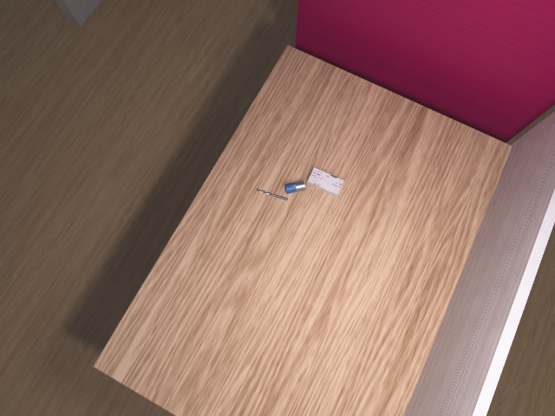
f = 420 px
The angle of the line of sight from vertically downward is 16°.
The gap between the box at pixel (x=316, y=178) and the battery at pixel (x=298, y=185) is 0.8 cm.
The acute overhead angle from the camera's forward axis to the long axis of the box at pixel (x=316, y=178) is 66°.
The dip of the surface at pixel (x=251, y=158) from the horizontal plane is 0°.
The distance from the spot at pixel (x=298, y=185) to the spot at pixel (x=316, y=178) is 5.0 cm.
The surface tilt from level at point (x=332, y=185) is 1°.
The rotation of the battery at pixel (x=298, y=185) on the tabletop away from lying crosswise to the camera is 12°.
